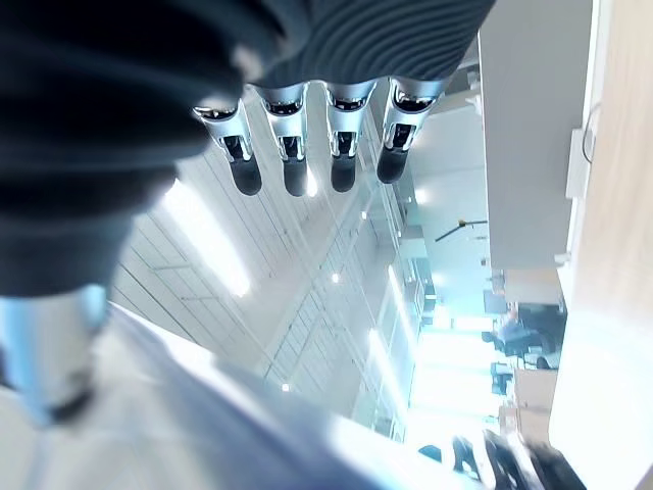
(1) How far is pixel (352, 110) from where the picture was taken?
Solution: 5.0 inches
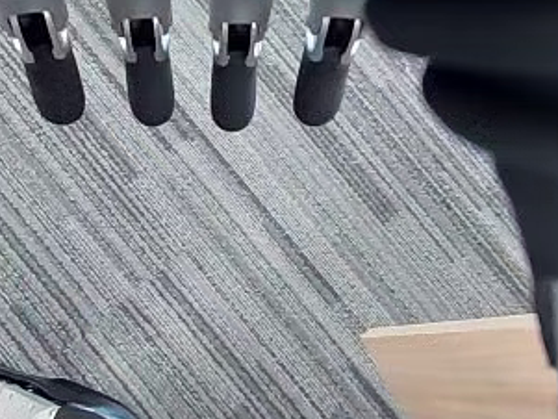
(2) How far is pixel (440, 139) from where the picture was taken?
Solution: 27.4 inches
